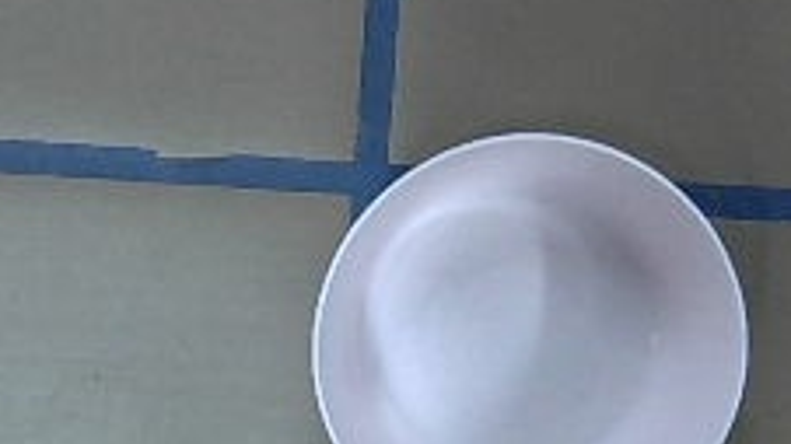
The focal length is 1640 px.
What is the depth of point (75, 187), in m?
0.48
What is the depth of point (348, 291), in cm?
46.7
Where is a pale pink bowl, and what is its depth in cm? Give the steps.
Position in the image: (530, 347)
Edges: (313, 349), (750, 349)
Size in the image = 750 - 313 = 437 px
Actual size ≈ 12.0 cm
Distance = focal length · actual size / size in the image = 1640 · 12.0 / 437 = 45.0 cm
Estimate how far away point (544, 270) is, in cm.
48.2
